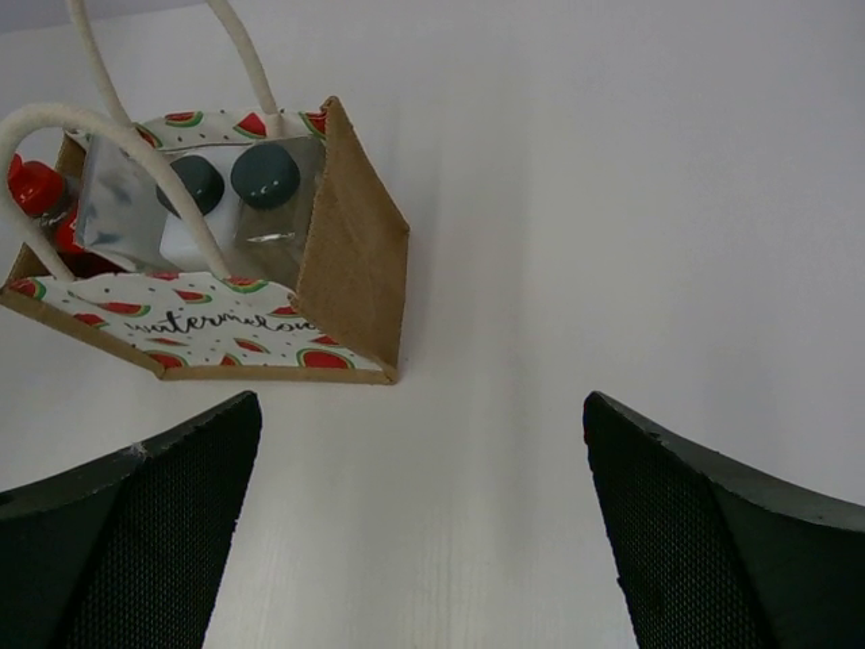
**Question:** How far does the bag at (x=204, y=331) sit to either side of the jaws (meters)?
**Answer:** 0.153m left

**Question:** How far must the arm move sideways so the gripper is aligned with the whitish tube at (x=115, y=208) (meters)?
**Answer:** 0.168m left

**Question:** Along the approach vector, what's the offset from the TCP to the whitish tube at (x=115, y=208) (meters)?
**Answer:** 0.154m

